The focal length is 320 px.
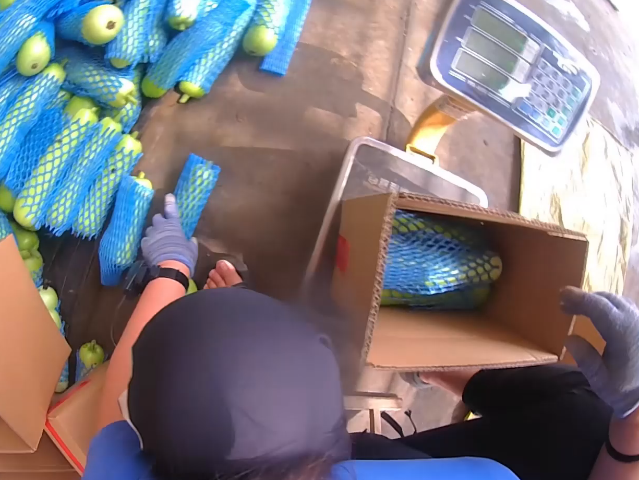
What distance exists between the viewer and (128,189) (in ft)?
1.683

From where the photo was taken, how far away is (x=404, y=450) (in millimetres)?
371

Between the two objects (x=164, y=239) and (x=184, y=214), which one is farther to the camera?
(x=184, y=214)

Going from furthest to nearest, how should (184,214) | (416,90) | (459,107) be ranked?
(416,90) → (184,214) → (459,107)

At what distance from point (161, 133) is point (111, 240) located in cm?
23.9

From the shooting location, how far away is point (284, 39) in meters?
0.584

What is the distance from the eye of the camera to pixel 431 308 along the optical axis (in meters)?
0.493

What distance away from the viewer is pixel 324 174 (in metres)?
0.617

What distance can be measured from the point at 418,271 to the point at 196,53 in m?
0.547

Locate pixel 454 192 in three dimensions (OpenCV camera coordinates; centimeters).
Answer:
(25.5, -9.4, 56.7)

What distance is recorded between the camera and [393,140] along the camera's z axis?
63.9 centimetres

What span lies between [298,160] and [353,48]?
0.948ft

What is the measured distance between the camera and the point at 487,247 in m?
0.496

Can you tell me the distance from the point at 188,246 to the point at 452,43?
1.648 ft

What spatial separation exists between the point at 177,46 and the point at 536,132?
0.609 m

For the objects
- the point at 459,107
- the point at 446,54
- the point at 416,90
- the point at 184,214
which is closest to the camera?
the point at 446,54

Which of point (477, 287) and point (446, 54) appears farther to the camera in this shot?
point (477, 287)

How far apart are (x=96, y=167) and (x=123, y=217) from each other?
11.6cm

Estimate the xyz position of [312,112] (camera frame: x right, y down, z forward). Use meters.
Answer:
(-0.011, -0.259, 0.613)

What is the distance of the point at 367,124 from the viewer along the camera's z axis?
622 millimetres

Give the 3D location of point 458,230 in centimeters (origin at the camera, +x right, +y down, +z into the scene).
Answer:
(23.3, -2.0, 50.1)

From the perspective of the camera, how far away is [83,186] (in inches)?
18.90
